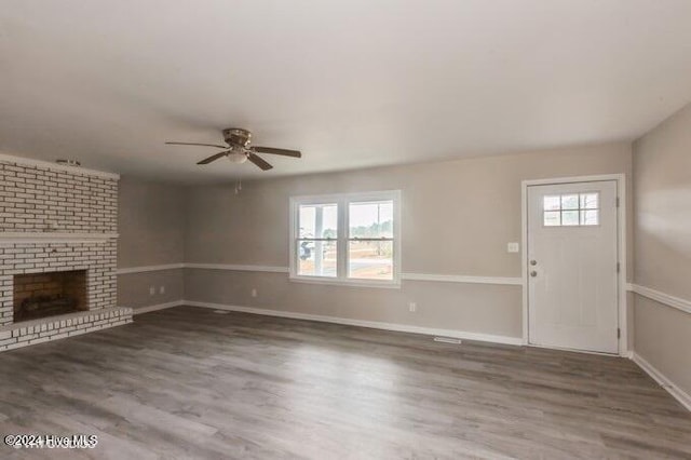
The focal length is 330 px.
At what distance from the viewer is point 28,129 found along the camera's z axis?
318cm

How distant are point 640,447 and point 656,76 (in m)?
2.42

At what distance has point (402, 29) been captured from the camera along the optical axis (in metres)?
1.67

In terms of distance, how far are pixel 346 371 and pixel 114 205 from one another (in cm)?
478

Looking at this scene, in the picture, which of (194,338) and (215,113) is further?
(194,338)

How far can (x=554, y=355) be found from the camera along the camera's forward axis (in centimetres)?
380

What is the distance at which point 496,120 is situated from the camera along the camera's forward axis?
2.99 meters

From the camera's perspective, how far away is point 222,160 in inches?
173

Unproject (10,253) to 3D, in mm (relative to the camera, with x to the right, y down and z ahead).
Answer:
(-4340, 300, 4305)

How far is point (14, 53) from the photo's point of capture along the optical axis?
6.14 ft

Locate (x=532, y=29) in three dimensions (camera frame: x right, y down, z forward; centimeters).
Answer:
(94, -101, 167)

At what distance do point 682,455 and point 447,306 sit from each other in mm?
2609

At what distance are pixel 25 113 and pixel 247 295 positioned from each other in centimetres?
406

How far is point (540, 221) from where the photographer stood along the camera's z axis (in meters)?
4.11

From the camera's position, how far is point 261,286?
597cm

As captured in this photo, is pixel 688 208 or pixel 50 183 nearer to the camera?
pixel 688 208

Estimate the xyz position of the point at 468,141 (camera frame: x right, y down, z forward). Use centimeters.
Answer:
(135, -97, 366)

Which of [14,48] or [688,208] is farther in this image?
[688,208]

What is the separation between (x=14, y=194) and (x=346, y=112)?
182 inches

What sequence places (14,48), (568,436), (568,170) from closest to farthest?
(14,48) < (568,436) < (568,170)

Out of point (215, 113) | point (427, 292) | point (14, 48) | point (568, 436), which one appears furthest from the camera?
point (427, 292)

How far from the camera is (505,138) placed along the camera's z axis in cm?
354

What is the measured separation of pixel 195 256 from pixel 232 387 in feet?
13.9
